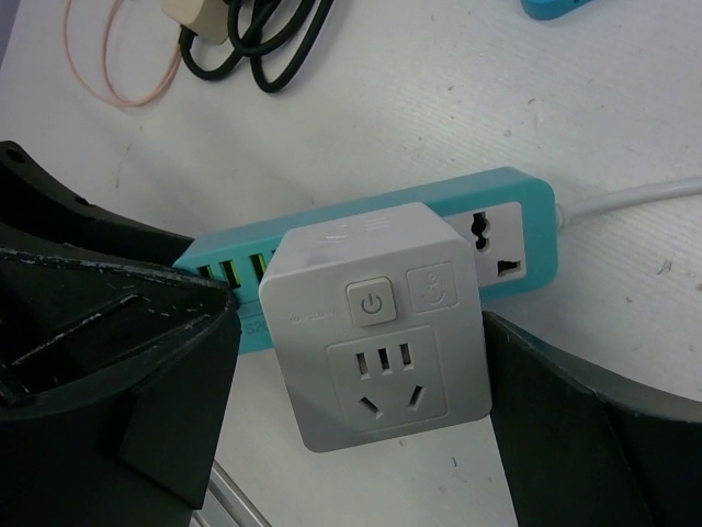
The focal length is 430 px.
Q: If someone at the camera is told to take the rightmost of the two, which do they pick, the white cube-shaped plug adapter seen at 369,295 or the teal socket strip seen at 235,257?
A: the white cube-shaped plug adapter
Q: In a horizontally flipped copy of this image, which side of the white cube-shaped plug adapter seen at 369,295 would the teal socket strip seen at 235,257 be on, right or left?
A: right
Q: Switching sharp focus from the white cube-shaped plug adapter seen at 369,295 to the teal socket strip seen at 235,257, should the focus distance move farther or nearer?
A: farther
